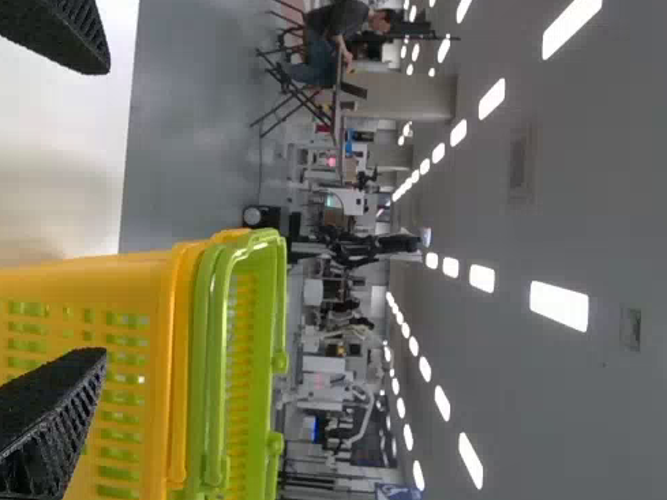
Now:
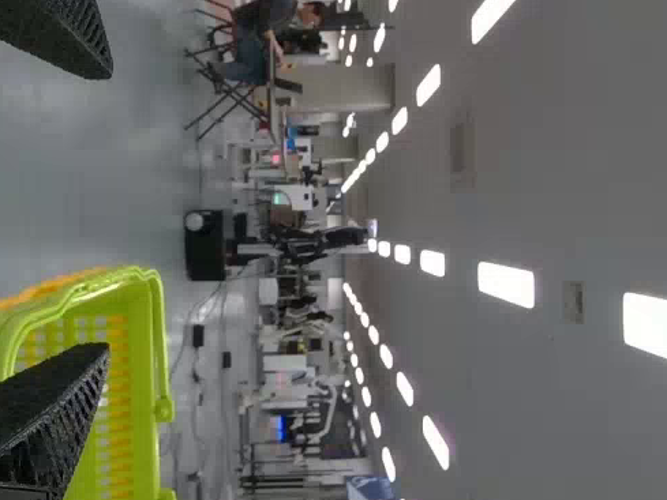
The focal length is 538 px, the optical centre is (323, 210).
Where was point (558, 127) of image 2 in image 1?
[627, 149]
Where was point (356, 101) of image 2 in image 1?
[416, 110]
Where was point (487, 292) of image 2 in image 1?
[538, 312]
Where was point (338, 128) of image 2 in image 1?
[394, 136]
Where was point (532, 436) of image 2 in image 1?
[575, 463]
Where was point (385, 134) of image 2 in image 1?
[442, 145]
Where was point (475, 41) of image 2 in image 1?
[545, 57]
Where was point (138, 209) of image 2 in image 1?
[203, 199]
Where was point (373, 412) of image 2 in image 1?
[406, 423]
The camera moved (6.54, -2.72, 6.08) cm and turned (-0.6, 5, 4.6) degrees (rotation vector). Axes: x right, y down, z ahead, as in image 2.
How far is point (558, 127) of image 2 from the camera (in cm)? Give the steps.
In image 1: (627, 149)
Lens distortion: small
Corrected for the turn = (627, 149) rotated by (0.6, -5, -4.6) degrees = (563, 125)
Parallax in x = 563 - 558 = 5 px, too small to triangulate
Depth: about 358.3 cm
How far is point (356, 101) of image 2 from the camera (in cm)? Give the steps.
In image 1: (416, 110)
Lens distortion: small
Corrected for the turn = (416, 110) rotated by (0.6, -5, -4.6) degrees = (360, 100)
Parallax in x = 360 - 356 = 4 px, too small to triangulate
Depth: about 742.0 cm
